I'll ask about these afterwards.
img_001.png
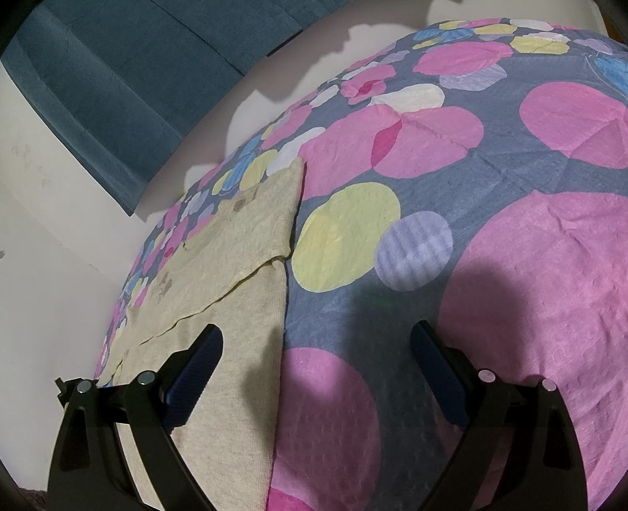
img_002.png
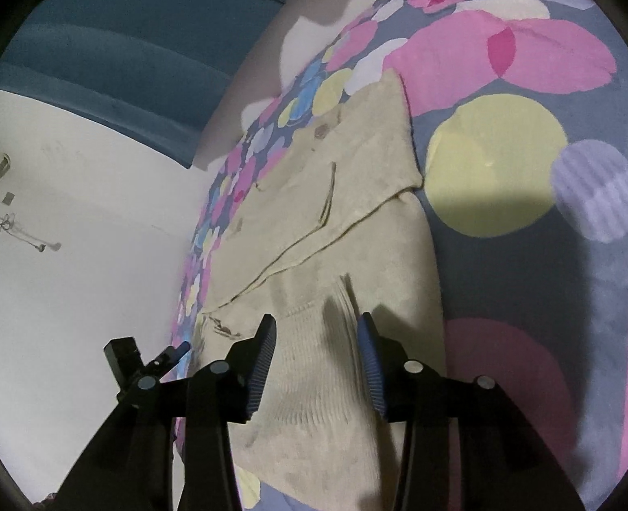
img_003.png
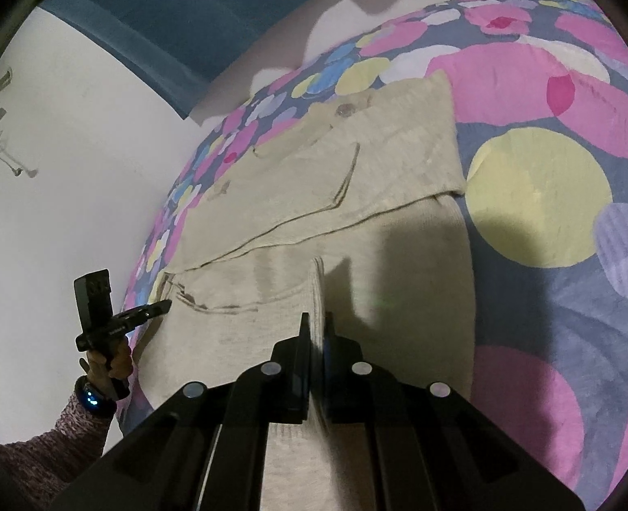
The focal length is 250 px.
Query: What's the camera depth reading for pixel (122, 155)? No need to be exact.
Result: 0.93 meters
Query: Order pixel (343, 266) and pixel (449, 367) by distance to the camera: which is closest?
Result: pixel (449, 367)
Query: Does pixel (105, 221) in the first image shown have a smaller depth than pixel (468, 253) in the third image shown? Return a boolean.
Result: false
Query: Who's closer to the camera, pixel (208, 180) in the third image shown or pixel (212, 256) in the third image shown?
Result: pixel (212, 256) in the third image shown
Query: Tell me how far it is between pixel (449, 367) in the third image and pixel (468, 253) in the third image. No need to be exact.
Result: 0.05 meters
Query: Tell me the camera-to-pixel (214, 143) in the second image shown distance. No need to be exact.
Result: 0.80 meters
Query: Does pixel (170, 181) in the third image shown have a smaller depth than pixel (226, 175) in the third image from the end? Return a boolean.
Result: false
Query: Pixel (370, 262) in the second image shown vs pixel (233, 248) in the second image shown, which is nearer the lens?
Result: pixel (370, 262) in the second image shown
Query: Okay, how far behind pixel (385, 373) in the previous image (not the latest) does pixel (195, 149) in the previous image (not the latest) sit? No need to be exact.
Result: 0.65 meters
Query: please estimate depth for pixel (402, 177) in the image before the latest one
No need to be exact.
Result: 0.14 meters
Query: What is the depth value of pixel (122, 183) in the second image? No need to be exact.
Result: 0.92 meters
